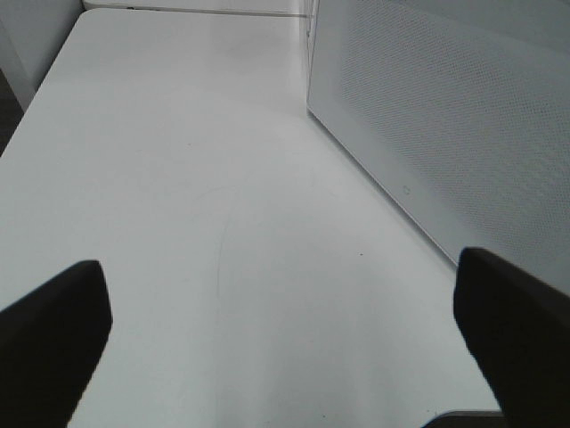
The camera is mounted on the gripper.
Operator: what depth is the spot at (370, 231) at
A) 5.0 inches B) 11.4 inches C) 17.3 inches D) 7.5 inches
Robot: C)
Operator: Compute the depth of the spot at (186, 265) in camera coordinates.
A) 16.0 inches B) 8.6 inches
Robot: A)
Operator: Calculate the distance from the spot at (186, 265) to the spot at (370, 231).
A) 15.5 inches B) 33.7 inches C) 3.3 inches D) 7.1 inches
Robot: D)
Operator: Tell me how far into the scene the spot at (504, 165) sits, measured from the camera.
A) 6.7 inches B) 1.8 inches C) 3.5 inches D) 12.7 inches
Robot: D)
